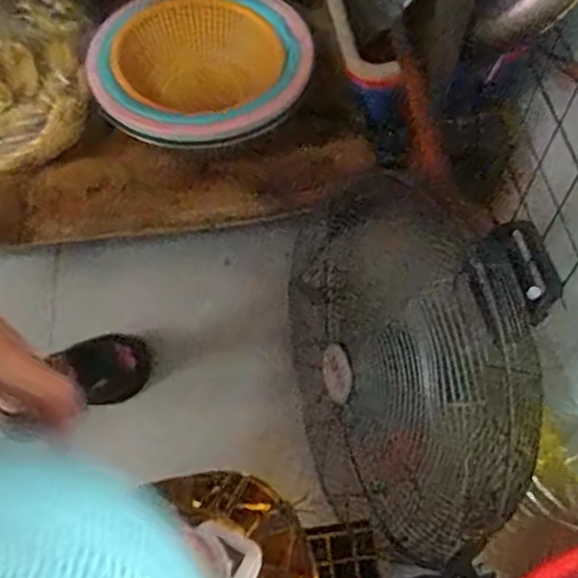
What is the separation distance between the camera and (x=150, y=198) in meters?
1.16

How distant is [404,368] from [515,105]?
477 millimetres

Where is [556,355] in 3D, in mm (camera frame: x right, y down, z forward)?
(414, 103, 1038)

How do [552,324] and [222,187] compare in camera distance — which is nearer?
[552,324]

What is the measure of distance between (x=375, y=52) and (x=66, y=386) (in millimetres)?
970

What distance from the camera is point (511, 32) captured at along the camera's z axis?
998 mm

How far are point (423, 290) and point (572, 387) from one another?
26.4cm

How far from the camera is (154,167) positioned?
1.17 m

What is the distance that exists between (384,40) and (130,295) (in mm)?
662

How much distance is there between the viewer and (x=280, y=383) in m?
1.17

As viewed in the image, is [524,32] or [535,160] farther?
[535,160]

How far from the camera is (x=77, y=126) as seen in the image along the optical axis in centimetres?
114.2

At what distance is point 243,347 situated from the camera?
4.017ft

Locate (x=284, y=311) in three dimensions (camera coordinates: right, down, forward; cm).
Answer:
(-0.7, 3.8, 119.4)

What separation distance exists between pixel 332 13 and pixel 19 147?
0.59m

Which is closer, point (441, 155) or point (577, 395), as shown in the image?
point (577, 395)

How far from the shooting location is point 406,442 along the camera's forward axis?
3.271 ft

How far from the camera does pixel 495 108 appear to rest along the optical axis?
113.7 cm

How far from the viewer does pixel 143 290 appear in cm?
130.1

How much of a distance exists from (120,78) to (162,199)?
220mm

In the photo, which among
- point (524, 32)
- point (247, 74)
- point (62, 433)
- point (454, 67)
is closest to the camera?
point (62, 433)

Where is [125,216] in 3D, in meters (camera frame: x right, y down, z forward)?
(-0.279, -0.126, 1.177)

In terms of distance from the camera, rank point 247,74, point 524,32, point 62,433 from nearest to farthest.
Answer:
point 62,433
point 524,32
point 247,74
